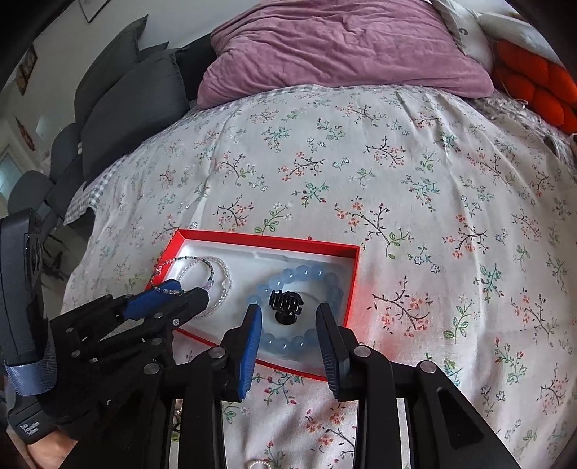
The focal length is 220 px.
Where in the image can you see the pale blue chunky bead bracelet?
[299, 274]

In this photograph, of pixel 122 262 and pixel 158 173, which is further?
pixel 158 173

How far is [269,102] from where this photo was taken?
0.356 m

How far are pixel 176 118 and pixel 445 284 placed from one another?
2.796 ft

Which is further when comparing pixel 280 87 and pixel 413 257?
pixel 280 87

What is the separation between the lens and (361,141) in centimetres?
26.2

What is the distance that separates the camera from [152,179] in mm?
380

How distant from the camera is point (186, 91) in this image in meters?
0.621

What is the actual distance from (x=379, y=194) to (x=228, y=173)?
20.9 cm

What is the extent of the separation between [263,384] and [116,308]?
0.437ft

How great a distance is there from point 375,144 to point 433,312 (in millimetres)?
219

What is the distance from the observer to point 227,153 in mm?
314

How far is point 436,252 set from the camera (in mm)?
177

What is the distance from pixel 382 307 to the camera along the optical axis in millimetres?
171

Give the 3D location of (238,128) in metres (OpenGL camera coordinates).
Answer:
(-0.087, 0.214, -0.330)

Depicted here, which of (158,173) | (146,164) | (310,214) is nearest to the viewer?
(310,214)

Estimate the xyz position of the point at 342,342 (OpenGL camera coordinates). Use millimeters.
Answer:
(22, -36, -84)

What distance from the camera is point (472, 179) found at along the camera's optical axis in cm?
19.6
